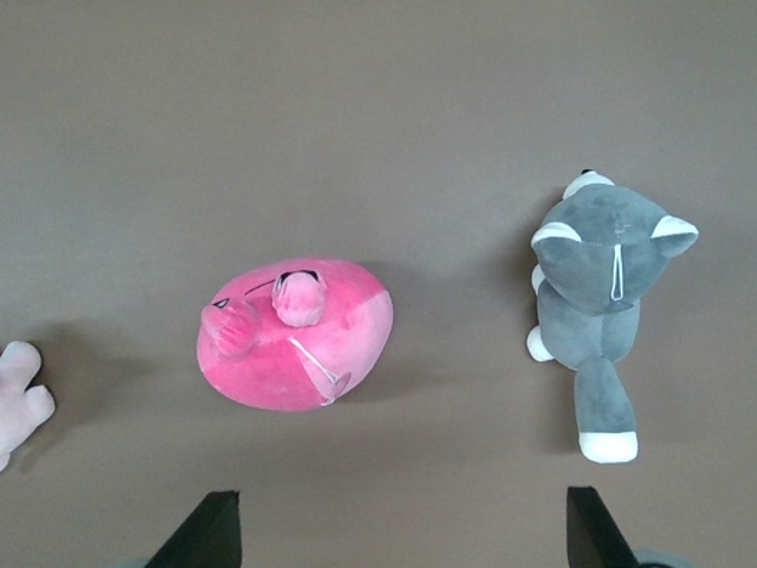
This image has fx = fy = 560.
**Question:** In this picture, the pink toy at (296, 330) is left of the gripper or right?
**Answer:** Left

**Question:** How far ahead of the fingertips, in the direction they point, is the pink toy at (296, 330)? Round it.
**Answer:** 31 cm

